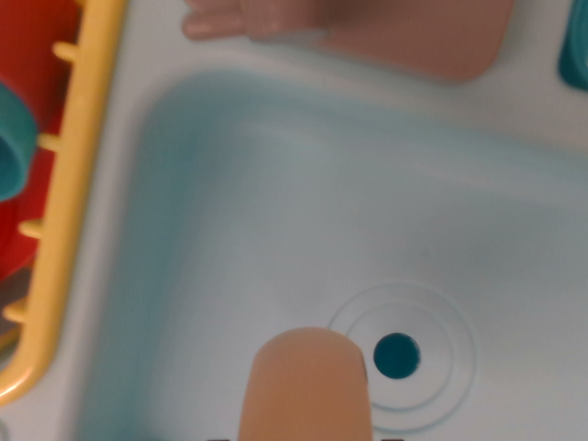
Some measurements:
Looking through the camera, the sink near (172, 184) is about 231 mm away.
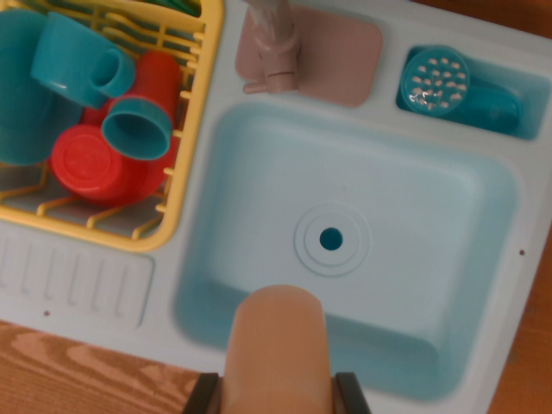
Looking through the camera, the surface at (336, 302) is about 415 mm away.
